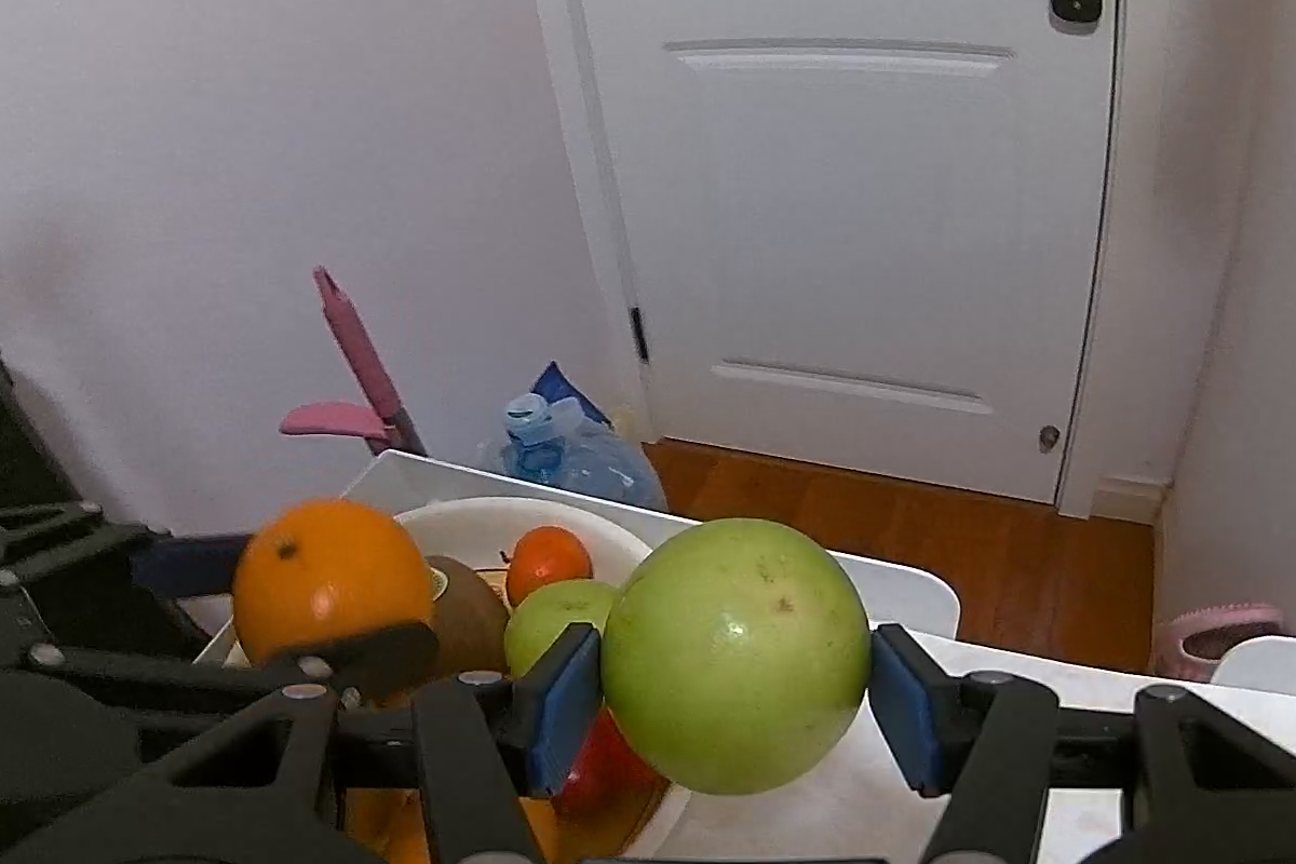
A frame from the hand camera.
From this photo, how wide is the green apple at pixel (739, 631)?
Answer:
4.6 centimeters
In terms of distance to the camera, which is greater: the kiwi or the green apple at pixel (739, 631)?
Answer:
The kiwi
